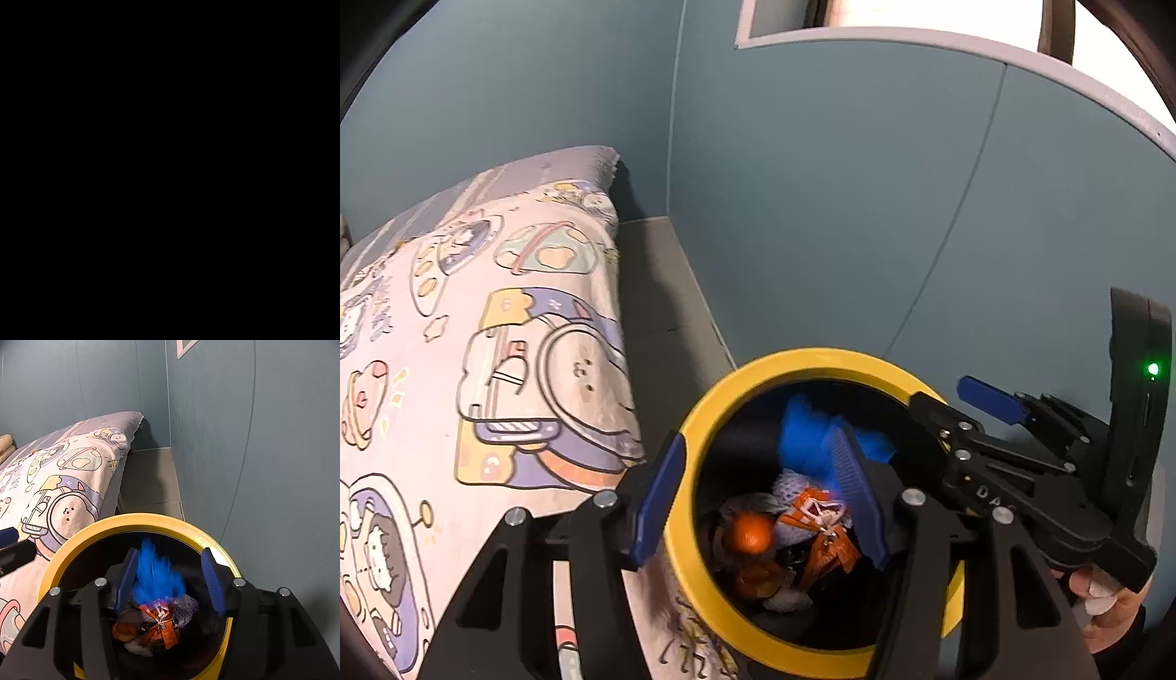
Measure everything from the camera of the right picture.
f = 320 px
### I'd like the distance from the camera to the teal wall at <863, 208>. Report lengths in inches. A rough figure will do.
14 in

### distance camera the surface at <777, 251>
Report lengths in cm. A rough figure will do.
59 cm

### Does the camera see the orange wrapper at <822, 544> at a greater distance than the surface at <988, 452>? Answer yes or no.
Yes

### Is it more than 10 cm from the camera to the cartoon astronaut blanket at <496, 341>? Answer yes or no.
Yes

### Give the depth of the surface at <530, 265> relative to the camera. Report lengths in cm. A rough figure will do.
35 cm

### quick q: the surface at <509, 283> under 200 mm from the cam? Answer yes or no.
No

